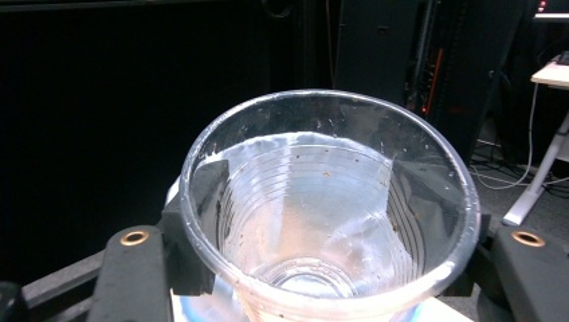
At what distance from the camera does pixel x=36, y=78 appear (metres)? A rough figure will do. Just the number.
=> 0.79
Checking: how far is pixel x=303, y=30 from my camera right now (metres)? A rough figure will do. Just the number.
=> 1.36
From this vantage point, how far off is pixel x=282, y=235 (metres)? A rough figure will do. Just the number.
=> 0.16
